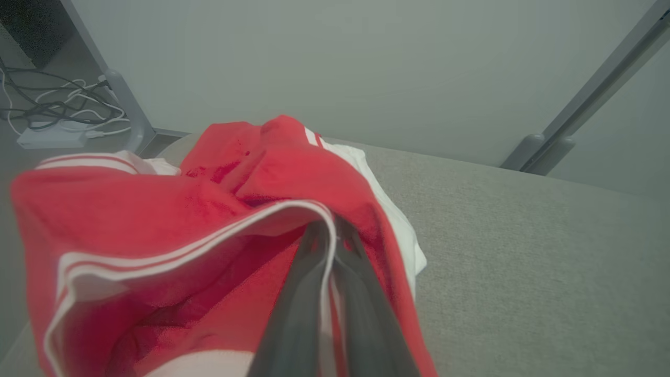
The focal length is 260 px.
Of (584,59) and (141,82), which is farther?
(141,82)

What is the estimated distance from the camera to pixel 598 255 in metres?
0.229

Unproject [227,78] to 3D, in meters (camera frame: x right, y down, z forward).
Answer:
(-0.222, -0.219, 0.544)

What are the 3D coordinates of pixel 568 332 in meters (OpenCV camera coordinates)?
(0.174, 0.111, 0.182)

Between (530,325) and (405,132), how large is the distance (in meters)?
0.457

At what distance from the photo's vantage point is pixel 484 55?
43.1 centimetres

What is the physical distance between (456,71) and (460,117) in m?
0.106

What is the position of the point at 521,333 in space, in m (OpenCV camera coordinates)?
(0.135, 0.109, 0.180)

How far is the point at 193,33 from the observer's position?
1.559ft

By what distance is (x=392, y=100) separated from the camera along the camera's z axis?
52.6 cm

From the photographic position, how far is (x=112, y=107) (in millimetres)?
816

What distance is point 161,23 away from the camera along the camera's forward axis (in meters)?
0.466

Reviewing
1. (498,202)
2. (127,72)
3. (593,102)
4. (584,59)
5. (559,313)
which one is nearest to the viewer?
(559,313)

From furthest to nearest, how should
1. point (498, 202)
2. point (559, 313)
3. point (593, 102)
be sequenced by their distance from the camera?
point (593, 102) → point (498, 202) → point (559, 313)

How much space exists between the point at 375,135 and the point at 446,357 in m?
0.492

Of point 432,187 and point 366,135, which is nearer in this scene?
point 432,187

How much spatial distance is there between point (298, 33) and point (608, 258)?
509 mm

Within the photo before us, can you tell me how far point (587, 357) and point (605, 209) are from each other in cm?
18.2

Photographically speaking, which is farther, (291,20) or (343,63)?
(343,63)

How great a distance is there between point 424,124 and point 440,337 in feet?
1.536

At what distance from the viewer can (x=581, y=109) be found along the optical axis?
1.590ft

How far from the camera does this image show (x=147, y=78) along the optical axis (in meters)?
0.575

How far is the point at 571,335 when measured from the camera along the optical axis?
0.592 ft
